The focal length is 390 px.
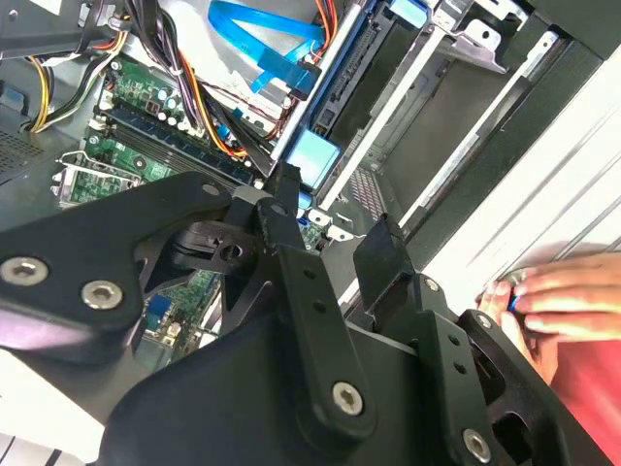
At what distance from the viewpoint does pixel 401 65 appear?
0.623 feet

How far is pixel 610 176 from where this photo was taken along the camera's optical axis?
37.8 cm

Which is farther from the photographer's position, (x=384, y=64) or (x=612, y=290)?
(x=612, y=290)

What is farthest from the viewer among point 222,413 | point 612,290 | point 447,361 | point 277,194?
point 612,290

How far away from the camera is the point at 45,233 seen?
0.230ft

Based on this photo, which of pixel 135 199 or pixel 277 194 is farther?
pixel 277 194

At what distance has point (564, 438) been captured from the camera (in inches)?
3.33

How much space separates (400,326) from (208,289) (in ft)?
1.104

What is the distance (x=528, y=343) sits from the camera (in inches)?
16.74

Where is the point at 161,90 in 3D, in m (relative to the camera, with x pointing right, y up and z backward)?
(-0.125, 0.118, -0.324)

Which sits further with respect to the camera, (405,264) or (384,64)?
(384,64)

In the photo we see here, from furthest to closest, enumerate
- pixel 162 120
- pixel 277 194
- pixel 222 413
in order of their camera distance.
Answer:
pixel 162 120
pixel 277 194
pixel 222 413

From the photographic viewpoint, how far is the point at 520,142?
0.185 metres

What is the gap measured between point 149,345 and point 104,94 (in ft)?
0.837

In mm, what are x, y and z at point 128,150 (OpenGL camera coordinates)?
(-169, 74, -357)

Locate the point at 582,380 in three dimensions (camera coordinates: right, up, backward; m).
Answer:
(0.426, -0.233, -0.590)

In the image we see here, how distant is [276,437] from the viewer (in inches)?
2.40

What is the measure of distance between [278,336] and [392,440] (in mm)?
28

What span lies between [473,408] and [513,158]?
5.88 inches

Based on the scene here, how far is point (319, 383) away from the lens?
6.5 cm

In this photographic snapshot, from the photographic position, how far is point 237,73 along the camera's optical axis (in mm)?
283

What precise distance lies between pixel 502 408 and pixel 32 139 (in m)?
0.393

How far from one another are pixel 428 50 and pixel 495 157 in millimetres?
62
